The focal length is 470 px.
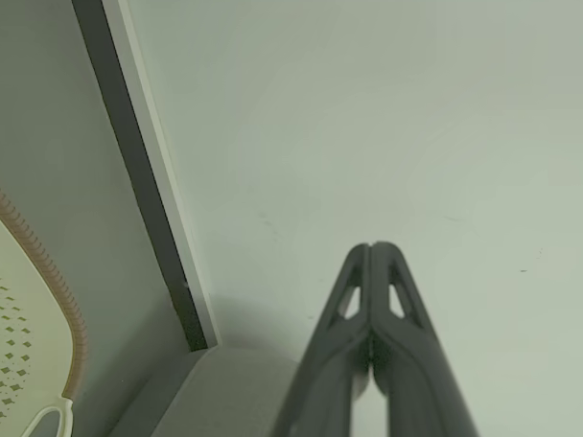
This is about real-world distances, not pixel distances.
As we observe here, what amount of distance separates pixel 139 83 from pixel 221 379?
420 millimetres

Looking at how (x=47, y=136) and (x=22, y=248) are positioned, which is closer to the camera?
(x=22, y=248)

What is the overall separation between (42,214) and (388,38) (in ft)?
1.512

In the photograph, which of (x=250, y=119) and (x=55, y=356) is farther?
(x=250, y=119)

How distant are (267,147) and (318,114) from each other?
3.67 inches

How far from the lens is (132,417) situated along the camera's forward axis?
0.649 metres

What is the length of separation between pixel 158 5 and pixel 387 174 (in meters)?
0.331

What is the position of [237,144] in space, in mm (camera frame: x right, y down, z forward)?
(-72, -101, 661)

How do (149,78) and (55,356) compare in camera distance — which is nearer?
(55,356)

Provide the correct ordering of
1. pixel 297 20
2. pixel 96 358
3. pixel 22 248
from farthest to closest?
pixel 96 358 > pixel 297 20 > pixel 22 248

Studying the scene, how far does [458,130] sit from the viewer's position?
0.521 m

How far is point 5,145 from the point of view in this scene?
21.82 inches

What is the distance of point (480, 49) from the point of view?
47.4 cm

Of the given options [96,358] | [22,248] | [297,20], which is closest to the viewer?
[22,248]

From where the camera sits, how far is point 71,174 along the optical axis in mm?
652

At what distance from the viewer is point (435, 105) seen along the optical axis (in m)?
0.521

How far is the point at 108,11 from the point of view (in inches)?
23.09

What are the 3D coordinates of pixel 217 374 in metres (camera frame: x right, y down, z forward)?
(-0.108, 0.229, 0.693)

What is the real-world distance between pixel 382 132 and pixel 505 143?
0.148 metres

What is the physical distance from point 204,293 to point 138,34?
1.417 ft

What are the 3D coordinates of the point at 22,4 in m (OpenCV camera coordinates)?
(-0.293, -0.235, 0.560)

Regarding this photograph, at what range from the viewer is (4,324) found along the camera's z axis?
0.458m

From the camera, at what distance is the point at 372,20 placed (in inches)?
20.06
